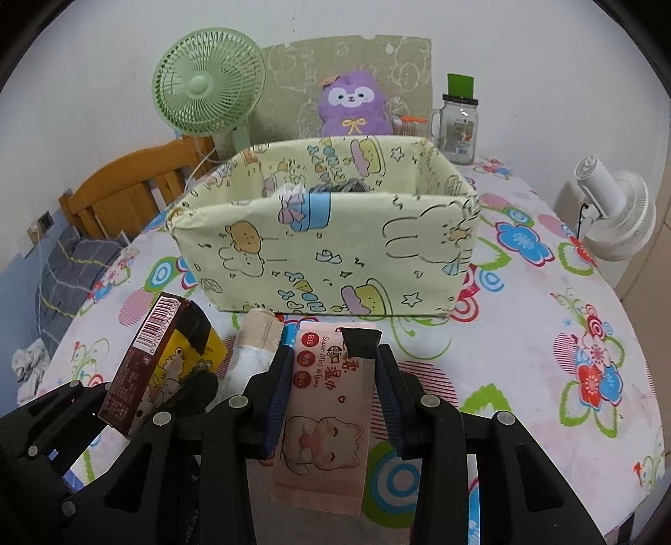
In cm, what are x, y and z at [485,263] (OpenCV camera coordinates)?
(14.7, -2.3, 22.0)

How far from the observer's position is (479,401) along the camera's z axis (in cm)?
13.4

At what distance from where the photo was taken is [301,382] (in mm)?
108

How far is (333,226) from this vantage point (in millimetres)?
134

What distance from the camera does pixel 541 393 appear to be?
125mm

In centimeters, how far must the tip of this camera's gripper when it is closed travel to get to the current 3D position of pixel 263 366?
5.9

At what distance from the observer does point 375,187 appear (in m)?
0.256

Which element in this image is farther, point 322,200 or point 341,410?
point 322,200

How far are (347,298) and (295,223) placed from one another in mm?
64

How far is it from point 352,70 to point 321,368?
0.606 m

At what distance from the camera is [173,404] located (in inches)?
3.52

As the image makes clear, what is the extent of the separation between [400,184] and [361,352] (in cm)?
20.1

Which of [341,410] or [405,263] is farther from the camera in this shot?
[405,263]

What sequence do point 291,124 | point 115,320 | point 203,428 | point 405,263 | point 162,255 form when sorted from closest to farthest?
1. point 203,428
2. point 405,263
3. point 115,320
4. point 162,255
5. point 291,124

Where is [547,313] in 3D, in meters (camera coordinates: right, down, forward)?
(0.188, 0.024, 0.169)

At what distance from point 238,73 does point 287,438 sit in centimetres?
46.8

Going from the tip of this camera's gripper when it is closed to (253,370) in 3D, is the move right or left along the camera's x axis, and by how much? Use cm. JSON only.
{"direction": "left", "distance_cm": 5.3}

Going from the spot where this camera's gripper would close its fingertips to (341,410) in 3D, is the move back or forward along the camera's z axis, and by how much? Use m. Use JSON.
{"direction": "back", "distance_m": 0.030}

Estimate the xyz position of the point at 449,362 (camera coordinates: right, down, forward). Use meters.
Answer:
(0.079, 0.051, 0.158)

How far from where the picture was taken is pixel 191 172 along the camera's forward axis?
0.618 m

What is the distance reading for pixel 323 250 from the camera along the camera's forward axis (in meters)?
0.146

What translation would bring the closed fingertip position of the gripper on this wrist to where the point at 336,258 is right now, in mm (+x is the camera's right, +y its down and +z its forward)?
(1, -53, 20)

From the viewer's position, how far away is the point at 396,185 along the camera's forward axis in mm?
251

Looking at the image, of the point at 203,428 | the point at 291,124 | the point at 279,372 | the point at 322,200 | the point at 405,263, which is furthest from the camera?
the point at 291,124

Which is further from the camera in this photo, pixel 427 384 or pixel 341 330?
pixel 427 384

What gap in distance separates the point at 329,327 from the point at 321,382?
0.029 m

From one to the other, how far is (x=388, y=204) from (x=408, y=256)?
0.035m
